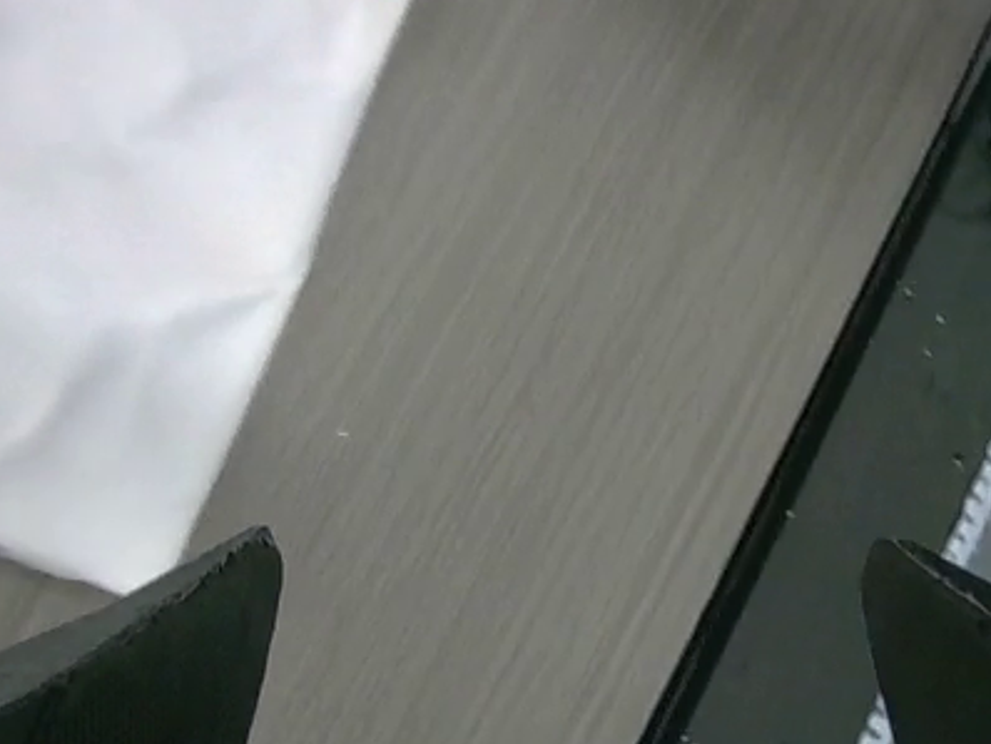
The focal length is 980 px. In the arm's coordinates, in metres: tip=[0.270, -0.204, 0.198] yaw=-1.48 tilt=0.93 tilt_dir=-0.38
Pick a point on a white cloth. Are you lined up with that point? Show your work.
White cloth: at (95, 46)
Going straight down, the gripper lands at: (274, 444)
Offset right in the picture: about -0.051 m
Offset up in the picture: about 0.105 m
Picture right, in the arm's axes = (cos(yaw), sin(yaw)) = (cos(-1.48), sin(-1.48)) = (0.091, -0.996)
Picture up, in the arm's axes = (-sin(yaw), cos(yaw)) = (0.996, 0.091)
Move = offset right * picture right + offset up * picture up = -0.051 * (0.091, -0.996) + 0.105 * (0.996, 0.091) = (0.100, 0.060) m
Target = tip + move = (0.270, -0.204) + (0.100, 0.060) = (0.370, -0.144) m
Length of the move = sqrt(0.100^2 + 0.060^2) = 0.117 m
Lined up (within 0.02 m)? 0.117 >= 0.02, so no
